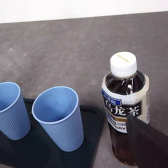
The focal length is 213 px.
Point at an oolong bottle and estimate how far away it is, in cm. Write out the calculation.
Pixel: (124, 107)
Opposite edges: (104, 107), (148, 108)
Size in pixels = √((148 - 104)² + (108 - 107)²) = 44 px
True size ≈ 5.6 cm
Depth = focal length · true size / size in pixels = 213 · 5.6 / 44 = 27.1 cm
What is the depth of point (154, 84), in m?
0.48
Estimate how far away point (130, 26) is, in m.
0.67
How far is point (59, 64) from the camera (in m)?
0.62
